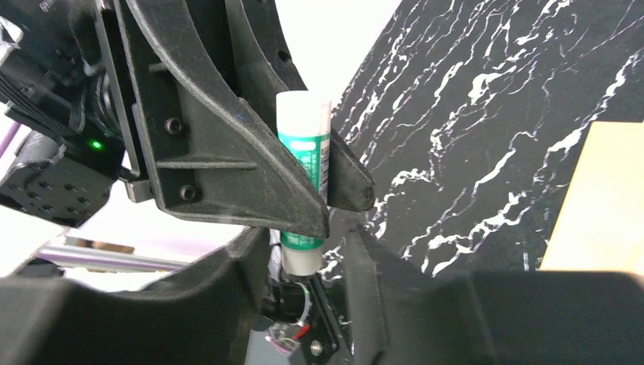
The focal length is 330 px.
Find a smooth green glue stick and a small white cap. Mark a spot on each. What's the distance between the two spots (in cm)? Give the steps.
Smooth green glue stick: at (302, 106), depth ≈ 11.1 cm
Small white cap: at (302, 262), depth ≈ 13.1 cm
Gap in the image plane ≈ 5.7 cm
Depth gap = 13.1 - 11.1 = 2.0 cm
Distance = √(gap in the image plane² + depth gap²) = √(5.7² + 2.0²) = 6.0 cm
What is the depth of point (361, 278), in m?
0.082
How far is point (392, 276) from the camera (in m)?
0.079
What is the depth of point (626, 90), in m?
0.278
